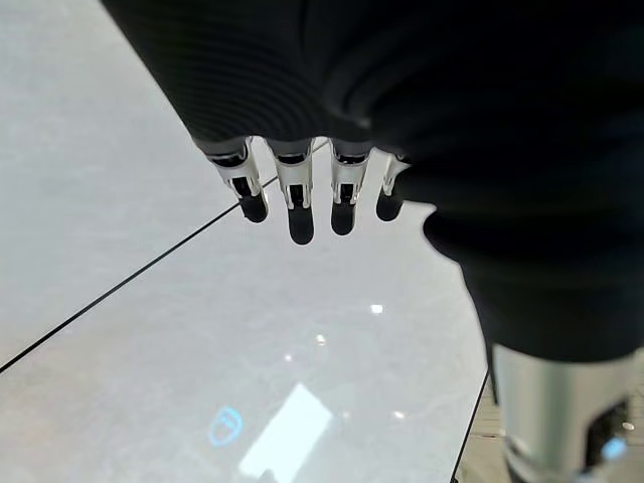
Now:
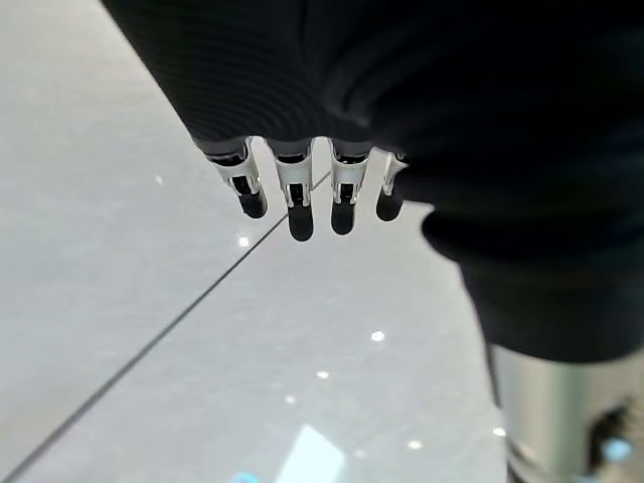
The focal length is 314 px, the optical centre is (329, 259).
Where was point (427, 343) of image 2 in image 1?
[405, 300]
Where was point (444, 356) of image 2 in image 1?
[419, 314]
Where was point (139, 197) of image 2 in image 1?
[139, 118]
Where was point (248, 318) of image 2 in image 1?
[232, 249]
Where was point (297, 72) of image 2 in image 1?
on the gripper
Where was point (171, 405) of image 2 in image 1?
[150, 313]
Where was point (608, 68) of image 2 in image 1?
on the gripper
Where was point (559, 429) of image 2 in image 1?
moved
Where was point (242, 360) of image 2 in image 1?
[221, 286]
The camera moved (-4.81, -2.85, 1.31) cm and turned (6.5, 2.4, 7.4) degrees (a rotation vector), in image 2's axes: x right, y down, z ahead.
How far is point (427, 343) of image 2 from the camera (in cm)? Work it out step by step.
Same point in image 1: (405, 300)
Lens distortion: small
Without the rotation = (405, 300) rotated by (-6.5, -2.4, -7.4) degrees = (400, 327)
Parallax in x = 400 − 427 = -27 px
Pixels from centre = 400 − 329 = 71 px
Depth = (focal length × move right − pixels from centre × move ahead) ÷ parallax = (314 × (-4.81) − 71 × 1.31) ÷ (-27) = (-1510.34 − 93.01) ÷ (-27) = -1603.35 ÷ (-27) = 59.4 cm
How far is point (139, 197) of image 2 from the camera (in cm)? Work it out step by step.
Same point in image 1: (139, 118)
Lens distortion: small
Without the rotation = (139, 118) rotated by (-6.5, -2.4, -7.4) degrees = (114, 181)
Parallax in x = 114 − 139 = -25 px
Pixels from centre = 114 − 329 = -215 px
Depth = (focal length × move right − pixels from centre × move ahead) ÷ parallax = (314 × (-4.81) − (-215) × 1.31) ÷ (-25) = (-1510.34 − (-281.65)) ÷ (-25) = -1228.69 ÷ (-25) = 49.1 cm
